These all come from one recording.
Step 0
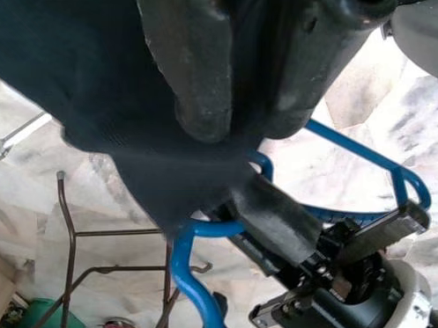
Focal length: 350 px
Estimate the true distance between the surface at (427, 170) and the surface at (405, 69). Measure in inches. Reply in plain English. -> About 14.5 inches.
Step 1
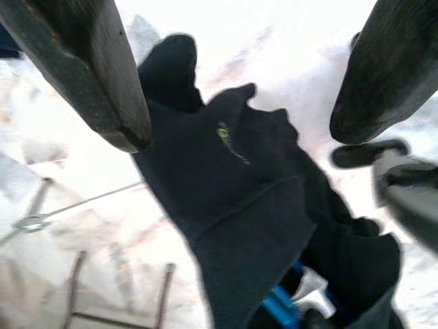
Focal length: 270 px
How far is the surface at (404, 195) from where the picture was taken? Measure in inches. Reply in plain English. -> Close to 15.0 inches.
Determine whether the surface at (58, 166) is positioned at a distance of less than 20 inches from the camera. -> no
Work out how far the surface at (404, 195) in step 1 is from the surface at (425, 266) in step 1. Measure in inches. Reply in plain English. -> It's about 26.4 inches.
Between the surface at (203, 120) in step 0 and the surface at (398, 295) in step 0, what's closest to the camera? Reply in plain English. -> the surface at (203, 120) in step 0
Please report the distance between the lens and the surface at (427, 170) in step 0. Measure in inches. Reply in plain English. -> 42.4 inches from the camera.
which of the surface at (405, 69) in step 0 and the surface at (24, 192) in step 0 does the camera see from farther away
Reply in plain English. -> The more distant is the surface at (24, 192) in step 0.
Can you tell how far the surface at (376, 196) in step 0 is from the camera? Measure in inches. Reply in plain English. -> Around 46.0 inches.
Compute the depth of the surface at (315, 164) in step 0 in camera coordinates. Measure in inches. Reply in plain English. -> The surface at (315, 164) in step 0 sits about 43.2 inches away.
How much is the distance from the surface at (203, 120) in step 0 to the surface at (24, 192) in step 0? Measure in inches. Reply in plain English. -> It comes to 56.0 inches.
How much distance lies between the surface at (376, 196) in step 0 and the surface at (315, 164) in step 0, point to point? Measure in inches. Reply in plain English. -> It comes to 10.1 inches.
